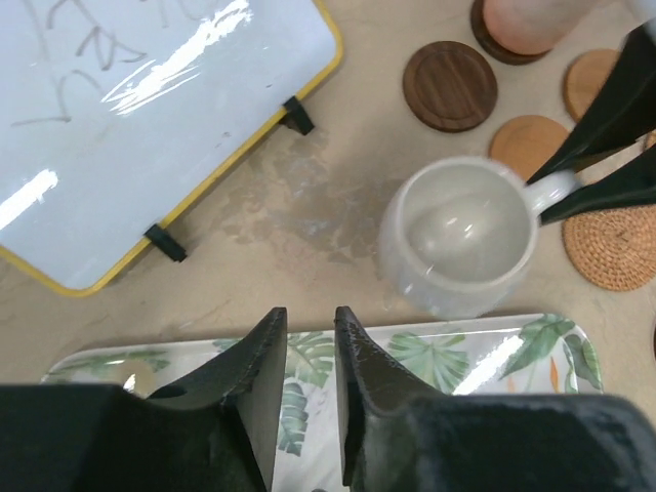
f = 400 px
Question: Give the straight-line distance between the off-white cup seen at <458, 236> and the tool tip. Give it in mm.
Answer: About 158 mm.

Question: Does aligning the hand with the leaf-patterned tray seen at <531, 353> involve moving right?
Answer: Yes.

Question: Give the distance from the end effector fingertips to the dark brown round wooden coaster seen at <449, 81>. Give it in mm.
Answer: About 306 mm.

Question: How much more must the gripper move forward for its fingers to be level with the leaf-patterned tray, in mm?
Answer: About 81 mm.

